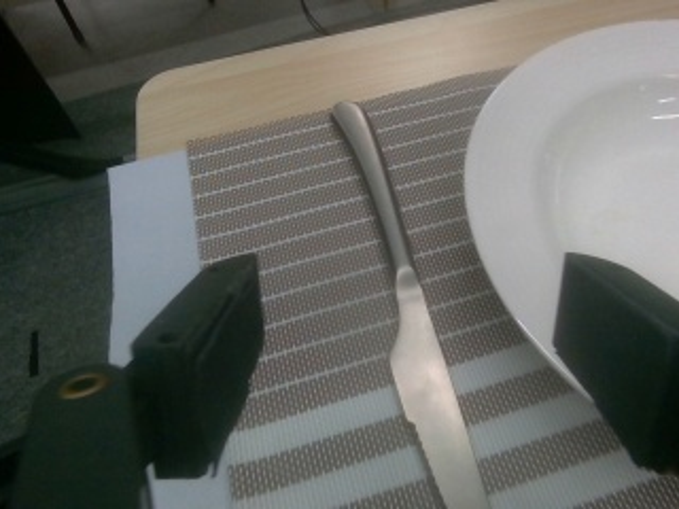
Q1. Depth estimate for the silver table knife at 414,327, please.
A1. Somewhere near 181 millimetres.

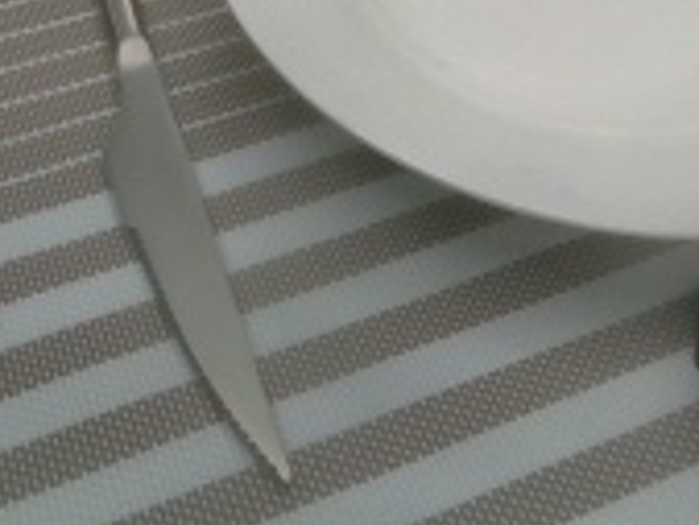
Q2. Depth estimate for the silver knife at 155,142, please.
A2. Somewhere near 228 millimetres.

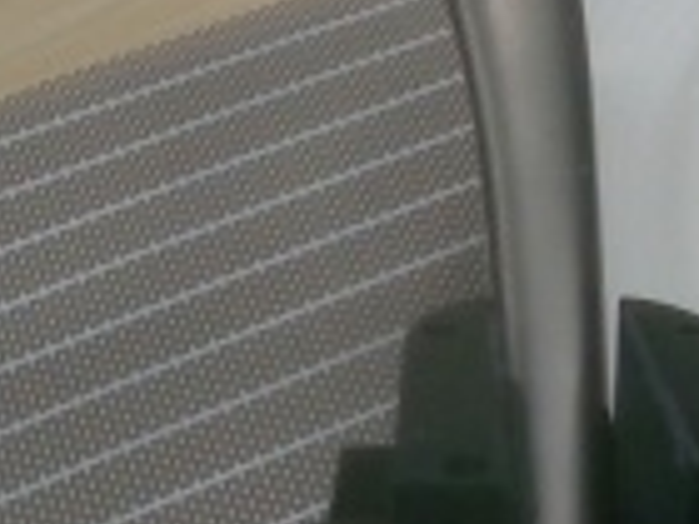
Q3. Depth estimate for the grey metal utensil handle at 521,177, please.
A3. Somewhere near 107 millimetres.

